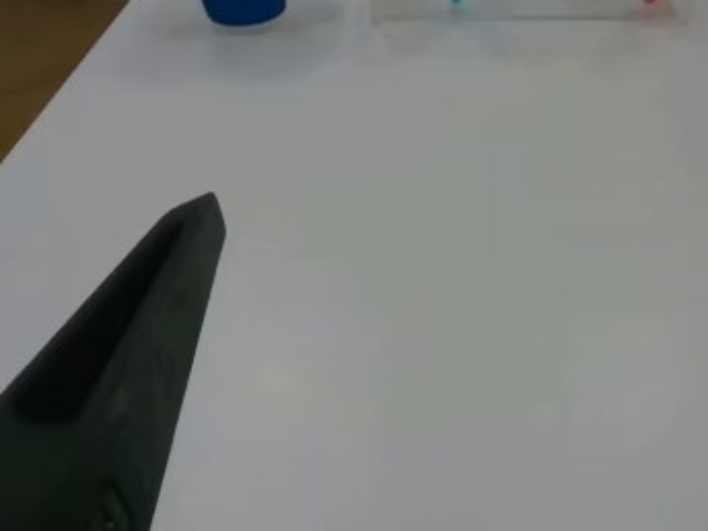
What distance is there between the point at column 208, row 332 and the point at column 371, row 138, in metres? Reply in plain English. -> Taking depth into account, the point at column 208, row 332 and the point at column 371, row 138 are 0.155 metres apart.
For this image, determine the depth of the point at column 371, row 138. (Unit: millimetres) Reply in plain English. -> In this image, the depth of the point at column 371, row 138 is roughly 388 millimetres.
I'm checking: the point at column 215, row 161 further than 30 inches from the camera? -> no
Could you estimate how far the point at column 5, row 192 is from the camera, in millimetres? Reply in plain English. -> From where the picture was taken, the point at column 5, row 192 is about 377 millimetres away.
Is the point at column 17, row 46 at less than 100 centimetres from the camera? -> no
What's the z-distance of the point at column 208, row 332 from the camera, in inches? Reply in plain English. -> The z-distance from the camera to the point at column 208, row 332 is 11.7 inches.
